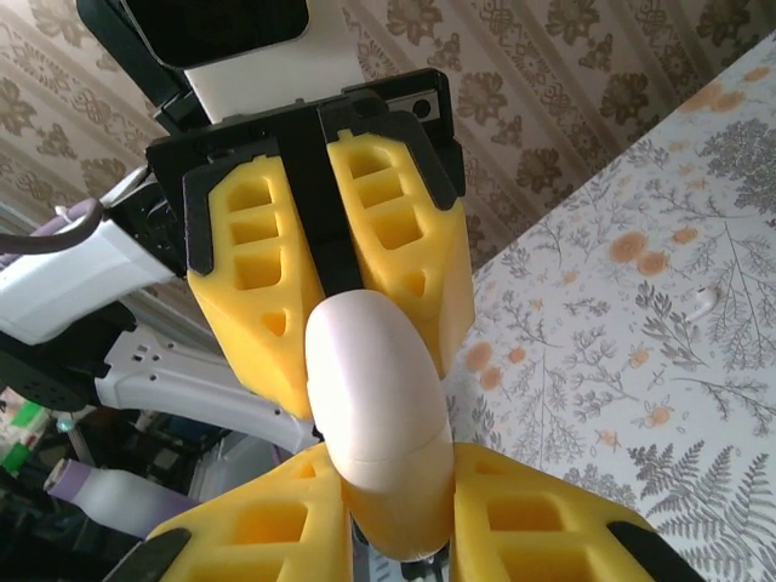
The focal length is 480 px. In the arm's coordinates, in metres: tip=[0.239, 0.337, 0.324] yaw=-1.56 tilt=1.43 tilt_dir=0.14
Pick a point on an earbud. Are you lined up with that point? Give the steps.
Earbud: pixel (707, 297)
Going straight down, the gripper lands at: (397, 471)
Gap right in the picture: about 0.095 m
Gap up in the picture: about 0.259 m
Picture right, in the arm's axes = (cos(yaw), sin(yaw)) = (cos(-1.56), sin(-1.56)) = (0.011, -1.000)
Picture up, in the arm's axes = (-sin(yaw), cos(yaw)) = (1.000, 0.011)
Move = gap right * picture right + gap up * picture up = 0.095 * (0.011, -1.000) + 0.259 * (1.000, 0.011) = (0.260, -0.092) m
Goal = tip + move = (0.239, 0.337) + (0.260, -0.092) = (0.499, 0.245) m
Length of the move = sqrt(0.260^2 + (-0.092)^2) = 0.276 m
Lined up (within 0.02 m)? 0.276 >= 0.02, so no
